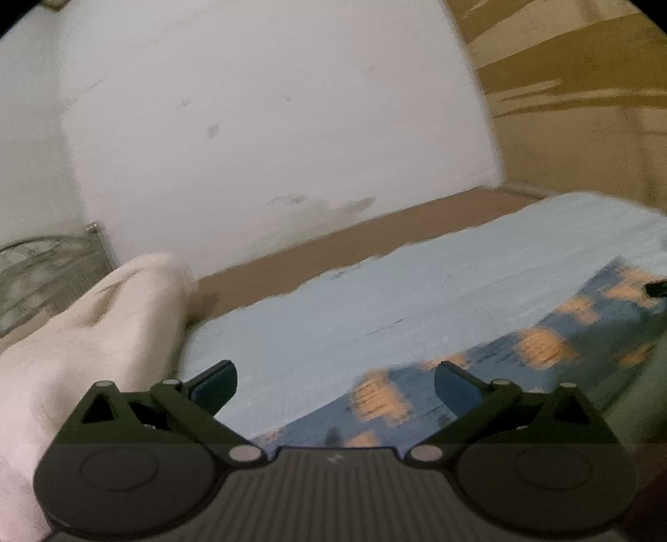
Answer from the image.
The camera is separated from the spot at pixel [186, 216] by 1.510 meters.
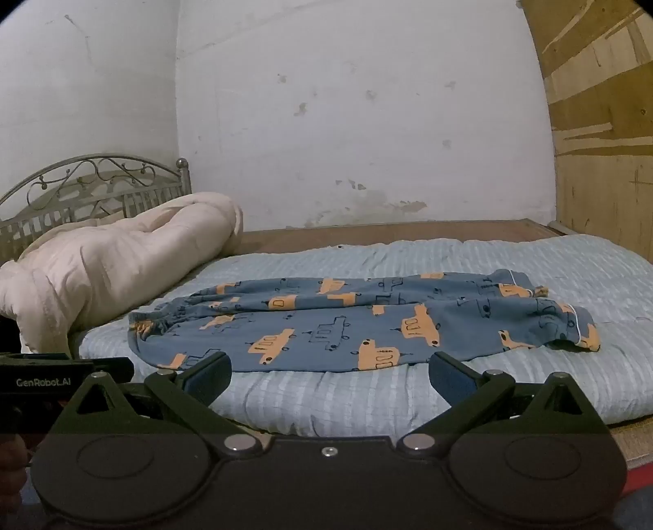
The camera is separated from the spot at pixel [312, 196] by 1.752 meters.
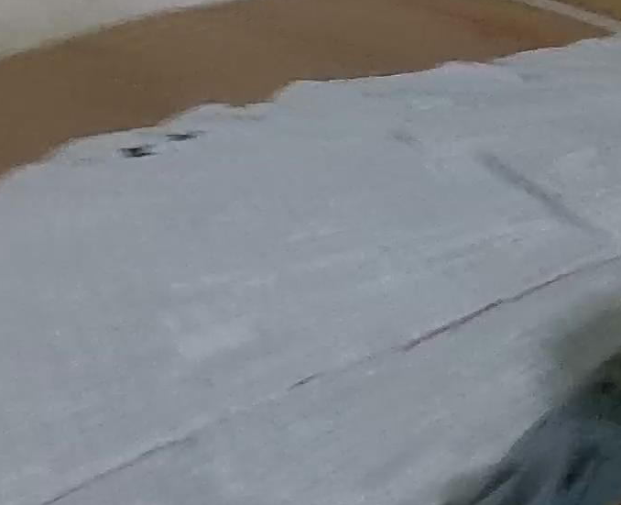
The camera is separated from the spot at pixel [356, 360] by 0.293 meters.
